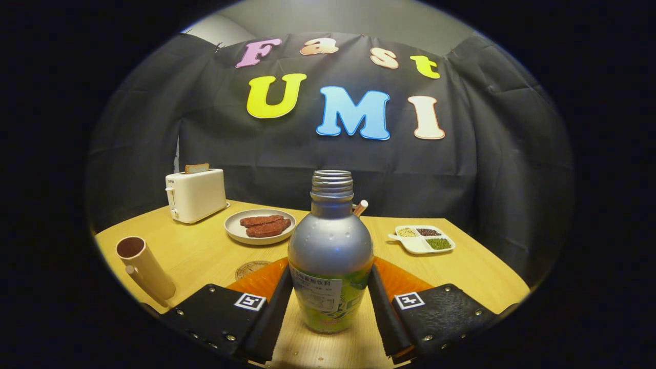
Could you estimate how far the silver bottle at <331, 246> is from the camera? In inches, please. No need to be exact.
Around 4 inches

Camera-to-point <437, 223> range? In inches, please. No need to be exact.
Around 20 inches

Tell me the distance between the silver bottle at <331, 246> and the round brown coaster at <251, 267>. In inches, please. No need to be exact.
Around 9 inches

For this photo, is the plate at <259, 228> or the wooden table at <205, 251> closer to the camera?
The wooden table

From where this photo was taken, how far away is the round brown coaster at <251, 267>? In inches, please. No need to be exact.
Around 9 inches

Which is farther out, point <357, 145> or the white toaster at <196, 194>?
Point <357, 145>

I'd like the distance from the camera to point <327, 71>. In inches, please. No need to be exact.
Around 24 inches

